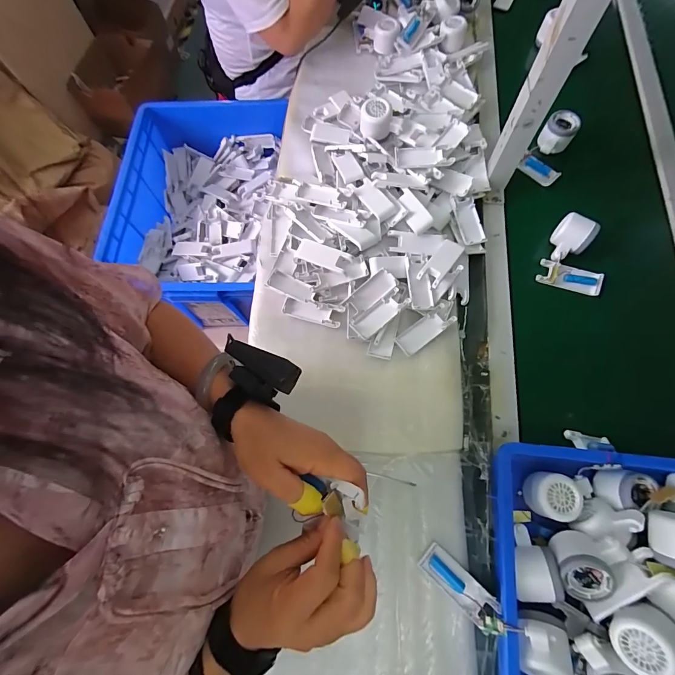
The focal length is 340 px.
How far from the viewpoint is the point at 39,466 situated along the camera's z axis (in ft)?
0.638

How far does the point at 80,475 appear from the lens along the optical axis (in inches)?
8.20

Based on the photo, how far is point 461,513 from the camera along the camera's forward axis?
495 mm

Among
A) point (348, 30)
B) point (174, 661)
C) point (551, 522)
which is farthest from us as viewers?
point (348, 30)

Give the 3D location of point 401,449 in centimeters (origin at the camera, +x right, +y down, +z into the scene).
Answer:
(9.7, 17.0, 52.2)

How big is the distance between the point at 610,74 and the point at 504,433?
2.809 feet

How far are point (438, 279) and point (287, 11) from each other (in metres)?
0.633

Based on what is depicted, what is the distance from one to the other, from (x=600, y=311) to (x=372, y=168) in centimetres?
53.6

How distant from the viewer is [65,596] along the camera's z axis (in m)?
0.184

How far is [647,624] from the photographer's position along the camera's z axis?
37.0 centimetres

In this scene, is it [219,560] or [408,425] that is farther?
[408,425]

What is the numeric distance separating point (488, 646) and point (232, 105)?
1.154m

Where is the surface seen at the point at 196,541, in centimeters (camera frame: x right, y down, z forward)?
(-10.9, 15.7, 26.5)

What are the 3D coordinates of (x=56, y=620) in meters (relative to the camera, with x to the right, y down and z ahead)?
(-0.148, 0.149, 0.181)

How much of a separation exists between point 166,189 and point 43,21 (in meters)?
0.957

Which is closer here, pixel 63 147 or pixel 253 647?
pixel 253 647

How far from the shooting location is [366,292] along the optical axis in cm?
57.8

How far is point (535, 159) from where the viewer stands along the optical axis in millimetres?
682

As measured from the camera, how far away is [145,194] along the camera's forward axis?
3.023ft

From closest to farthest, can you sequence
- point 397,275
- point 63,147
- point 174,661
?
point 174,661 < point 397,275 < point 63,147

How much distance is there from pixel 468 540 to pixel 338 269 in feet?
1.473

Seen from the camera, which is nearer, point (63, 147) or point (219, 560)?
point (219, 560)

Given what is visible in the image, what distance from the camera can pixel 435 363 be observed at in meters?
0.561
